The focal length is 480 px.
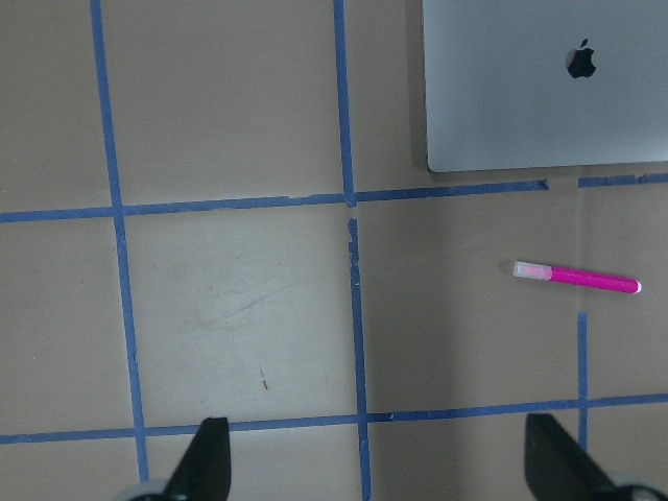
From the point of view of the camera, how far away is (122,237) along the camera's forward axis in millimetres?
498

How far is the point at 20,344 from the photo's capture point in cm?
50.8

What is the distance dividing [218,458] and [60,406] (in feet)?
1.571

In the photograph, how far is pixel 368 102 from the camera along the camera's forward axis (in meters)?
0.485

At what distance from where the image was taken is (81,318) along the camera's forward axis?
50.6 cm

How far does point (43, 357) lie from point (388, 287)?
0.373 m

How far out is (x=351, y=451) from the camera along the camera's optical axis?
526mm

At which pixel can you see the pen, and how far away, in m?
(576, 276), 0.497 m

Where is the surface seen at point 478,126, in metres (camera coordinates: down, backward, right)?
(-0.123, -0.482, 0.140)

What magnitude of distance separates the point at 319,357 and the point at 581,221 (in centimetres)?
30.9

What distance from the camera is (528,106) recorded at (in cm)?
48.0

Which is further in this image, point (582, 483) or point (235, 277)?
point (235, 277)

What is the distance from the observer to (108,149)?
488 millimetres

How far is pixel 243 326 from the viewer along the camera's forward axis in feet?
1.671

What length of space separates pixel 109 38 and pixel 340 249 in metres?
0.311

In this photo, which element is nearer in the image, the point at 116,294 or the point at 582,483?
the point at 582,483

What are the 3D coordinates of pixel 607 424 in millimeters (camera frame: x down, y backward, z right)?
(191, -527, 295)

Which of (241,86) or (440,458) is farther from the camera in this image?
(440,458)
